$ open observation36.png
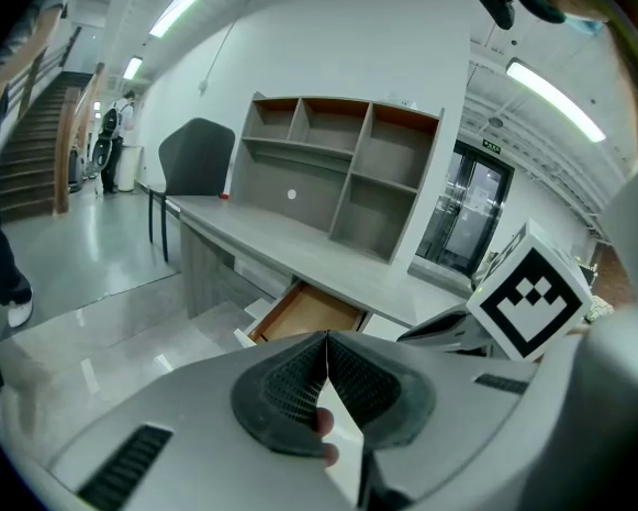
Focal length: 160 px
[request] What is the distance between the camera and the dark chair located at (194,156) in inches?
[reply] 25.0 inches
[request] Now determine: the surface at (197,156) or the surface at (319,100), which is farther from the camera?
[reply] The surface at (197,156)
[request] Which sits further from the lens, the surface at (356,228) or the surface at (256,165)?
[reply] The surface at (256,165)
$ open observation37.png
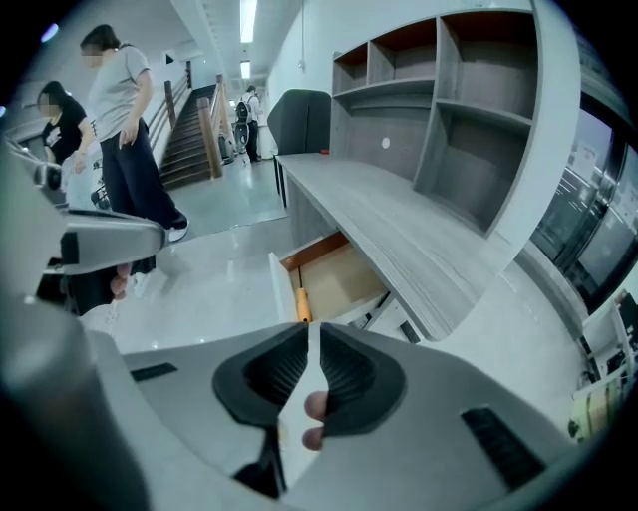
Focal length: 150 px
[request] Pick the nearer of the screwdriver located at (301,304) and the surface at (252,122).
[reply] The screwdriver located at (301,304)
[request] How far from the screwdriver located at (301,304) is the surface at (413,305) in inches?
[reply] 9.3 inches
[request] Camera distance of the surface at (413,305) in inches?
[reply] 5.4 inches
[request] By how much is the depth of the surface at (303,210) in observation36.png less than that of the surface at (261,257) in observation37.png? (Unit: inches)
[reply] 13.7 inches
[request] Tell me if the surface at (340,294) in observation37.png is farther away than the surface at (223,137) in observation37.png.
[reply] No
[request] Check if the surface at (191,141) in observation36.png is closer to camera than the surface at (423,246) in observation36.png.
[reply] Yes
